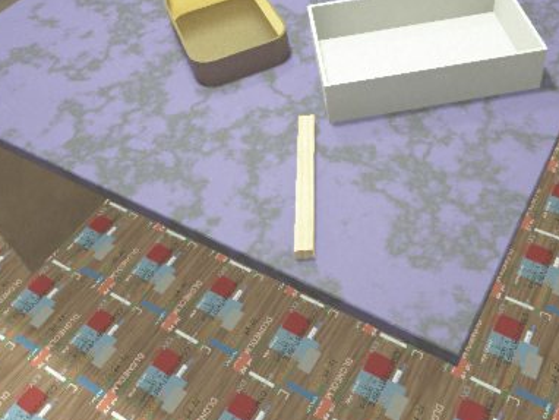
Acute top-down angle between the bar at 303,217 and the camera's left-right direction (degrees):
88 deg
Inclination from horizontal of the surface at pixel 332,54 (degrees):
0 deg
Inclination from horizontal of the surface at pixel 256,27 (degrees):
0 deg
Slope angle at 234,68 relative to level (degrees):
90 deg
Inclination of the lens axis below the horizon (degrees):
51 deg
